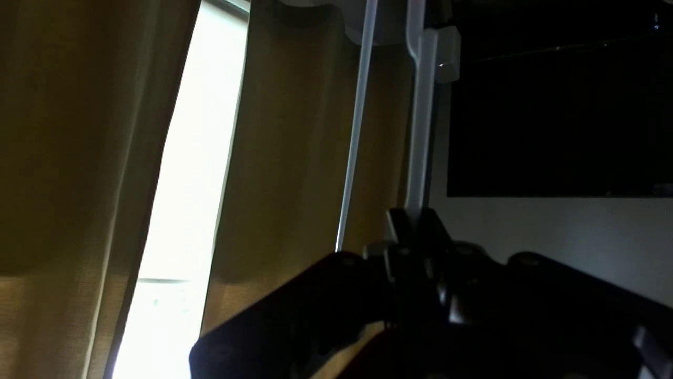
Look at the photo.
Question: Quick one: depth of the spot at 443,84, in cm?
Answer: about 170.5 centimeters

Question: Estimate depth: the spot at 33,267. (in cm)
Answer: about 80.0 centimeters

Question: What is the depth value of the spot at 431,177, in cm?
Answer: about 166.0 centimeters

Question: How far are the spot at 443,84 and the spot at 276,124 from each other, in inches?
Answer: about 34.1 inches

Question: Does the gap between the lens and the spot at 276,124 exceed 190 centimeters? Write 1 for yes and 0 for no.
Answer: 0

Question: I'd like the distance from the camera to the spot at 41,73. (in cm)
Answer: about 84.2 centimeters

